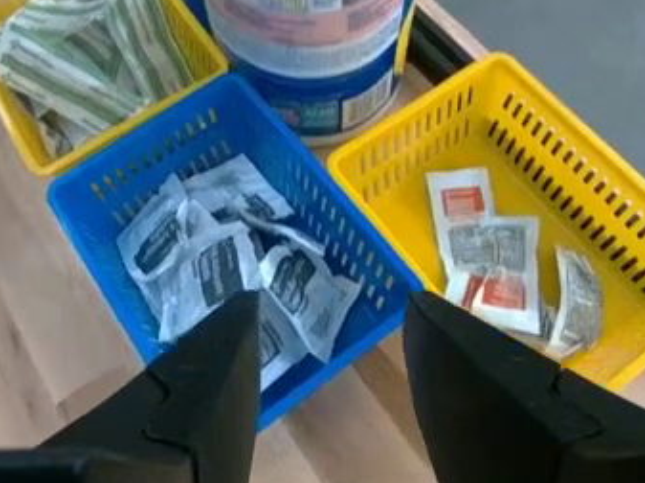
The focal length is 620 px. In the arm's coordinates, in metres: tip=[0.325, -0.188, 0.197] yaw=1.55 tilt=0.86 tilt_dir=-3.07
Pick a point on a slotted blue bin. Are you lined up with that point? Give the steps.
Slotted blue bin: pixel (221, 123)
Spot straight below the gripper: (346, 453)
Offset right in the picture ≈ -0.060 m
Offset up in the picture ≈ 0.161 m
Picture right, in the arm's axes = (cos(yaw), sin(yaw)) = (cos(1.55), sin(1.55)) = (0.021, 1.000)
Picture up, in the arm's axes = (-sin(yaw), cos(yaw)) = (-1.000, 0.021)
Move = offset right × picture right + offset up × picture up = -0.060 × (0.021, 1.000) + 0.161 × (-1.000, 0.021) = (-0.162, -0.057) m
Target = tip + move = (0.325, -0.188) + (-0.162, -0.057) = (0.163, -0.245) m
Length of the move = √((-0.162)² + (-0.057)²) = 0.172 m
Lined up (within 0.02 m)? 0.172 ≥ 0.02, so no
